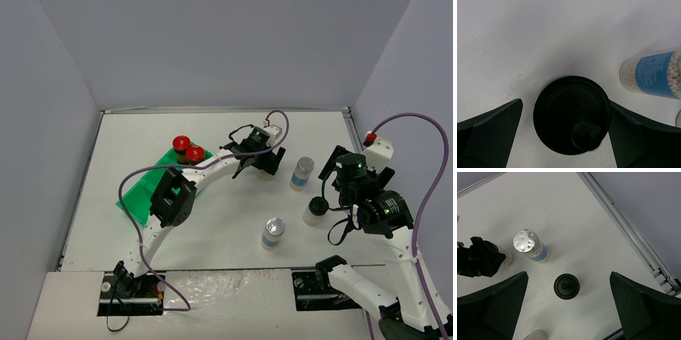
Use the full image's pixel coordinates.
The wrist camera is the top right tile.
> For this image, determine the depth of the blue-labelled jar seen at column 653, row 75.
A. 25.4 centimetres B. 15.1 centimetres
B. 15.1 centimetres
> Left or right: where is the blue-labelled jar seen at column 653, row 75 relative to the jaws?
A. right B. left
A. right
